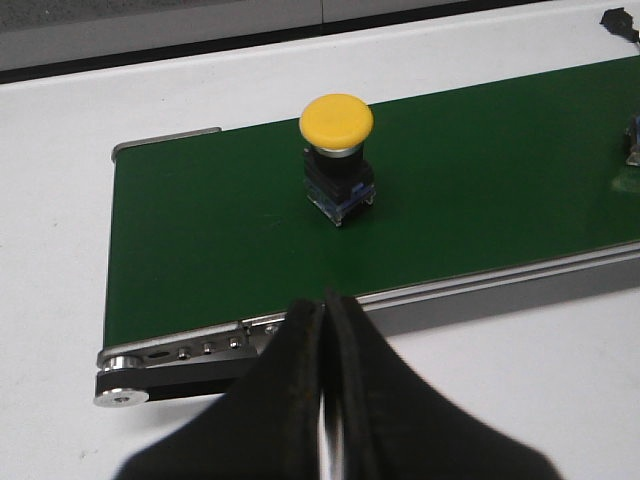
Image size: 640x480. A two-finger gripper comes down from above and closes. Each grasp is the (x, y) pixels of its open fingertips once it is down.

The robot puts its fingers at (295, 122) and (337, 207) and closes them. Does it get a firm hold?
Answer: Yes

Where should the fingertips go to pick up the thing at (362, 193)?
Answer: [[284, 157], [390, 151]]

